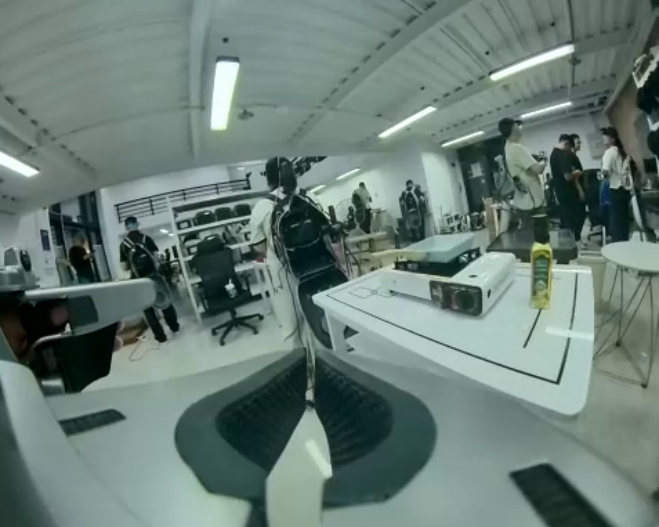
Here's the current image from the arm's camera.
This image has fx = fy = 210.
- 3D distance between pixel <199, 349> and pixel <433, 85> (feet): 17.7
- pixel <212, 287>–pixel <375, 83> distance (feet): 12.6
- pixel <376, 145> depth estimate (feet): 15.9
- pixel <433, 85> distance to camera (feet): 8.8
- farther one between pixel <212, 287> and pixel <428, 91>: pixel <428, 91>
- pixel <375, 83> z distance from camera (feet): 8.4
